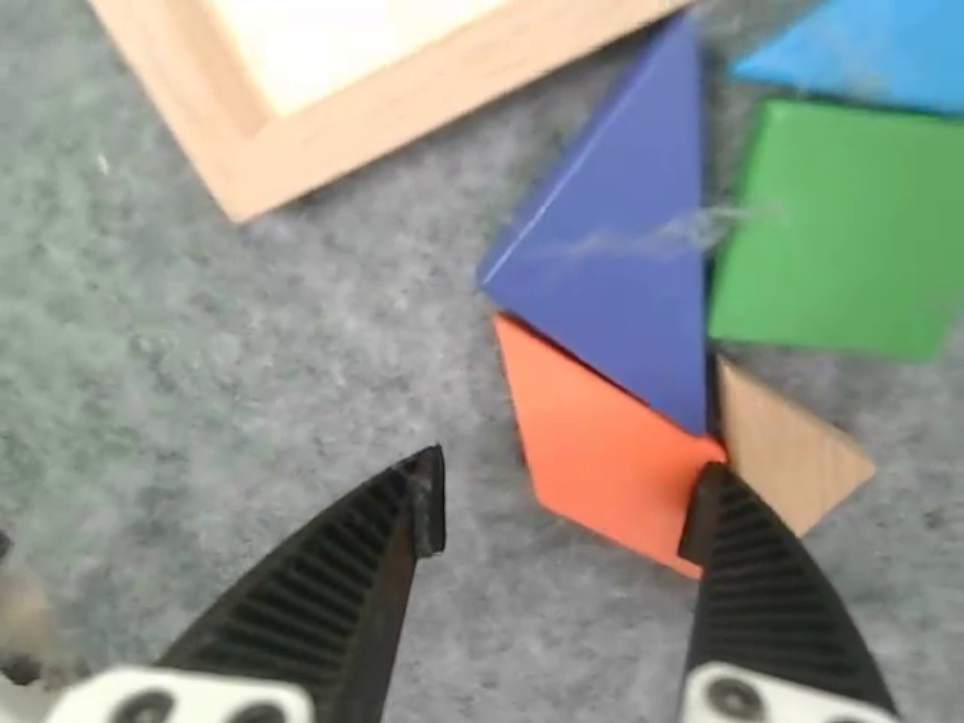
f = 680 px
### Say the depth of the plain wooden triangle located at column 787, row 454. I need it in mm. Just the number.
114

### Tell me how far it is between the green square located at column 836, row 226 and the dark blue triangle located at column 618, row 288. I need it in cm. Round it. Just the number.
3

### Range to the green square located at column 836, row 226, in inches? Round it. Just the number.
4

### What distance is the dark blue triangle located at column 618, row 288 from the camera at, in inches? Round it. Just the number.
4

